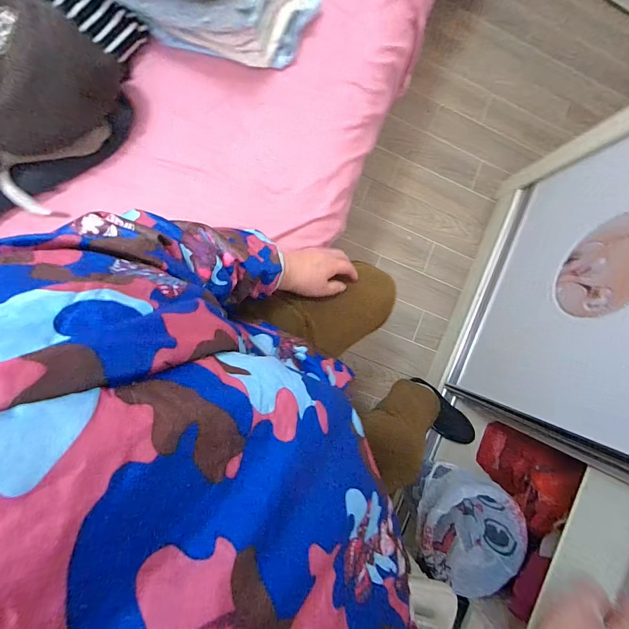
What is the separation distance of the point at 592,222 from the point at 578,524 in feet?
2.286

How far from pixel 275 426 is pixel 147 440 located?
57 millimetres

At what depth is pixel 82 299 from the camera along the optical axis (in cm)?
13.9

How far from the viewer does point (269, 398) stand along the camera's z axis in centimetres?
14.1

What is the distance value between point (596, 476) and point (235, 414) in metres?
0.852

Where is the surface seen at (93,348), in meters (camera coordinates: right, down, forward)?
(-0.067, 0.011, 0.099)

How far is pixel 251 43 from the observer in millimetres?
512

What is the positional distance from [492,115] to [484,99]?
67 mm

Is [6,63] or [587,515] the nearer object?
[6,63]

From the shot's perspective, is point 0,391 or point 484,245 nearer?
point 0,391

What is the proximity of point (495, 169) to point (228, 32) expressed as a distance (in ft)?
3.560

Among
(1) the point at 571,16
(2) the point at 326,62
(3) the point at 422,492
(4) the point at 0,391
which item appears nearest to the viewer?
(4) the point at 0,391

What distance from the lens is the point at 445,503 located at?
0.821 metres

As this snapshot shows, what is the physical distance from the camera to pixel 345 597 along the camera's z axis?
168 millimetres

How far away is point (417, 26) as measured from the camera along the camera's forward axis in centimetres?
67.2

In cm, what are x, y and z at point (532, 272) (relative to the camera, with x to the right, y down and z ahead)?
(62.6, -12.0, 93.2)

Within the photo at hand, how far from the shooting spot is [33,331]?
0.117 metres

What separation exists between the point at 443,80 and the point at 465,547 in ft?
5.066

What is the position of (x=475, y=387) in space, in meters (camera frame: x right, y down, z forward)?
(0.506, 0.230, 1.021)

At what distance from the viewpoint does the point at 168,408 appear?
103 mm

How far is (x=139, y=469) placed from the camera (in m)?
0.091

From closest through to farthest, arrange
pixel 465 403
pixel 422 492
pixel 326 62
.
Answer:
1. pixel 326 62
2. pixel 422 492
3. pixel 465 403

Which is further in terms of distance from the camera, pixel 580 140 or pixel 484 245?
pixel 484 245
